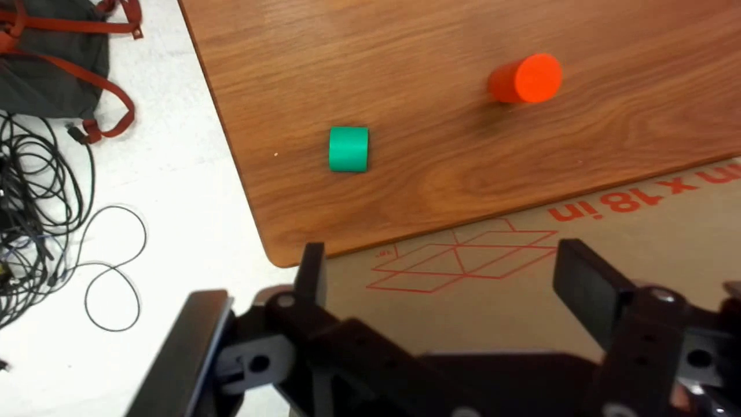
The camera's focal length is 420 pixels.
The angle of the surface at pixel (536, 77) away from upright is 86°.
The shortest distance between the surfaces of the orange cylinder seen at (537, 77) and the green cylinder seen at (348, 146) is 0.10 meters.
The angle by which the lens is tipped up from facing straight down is 14°.
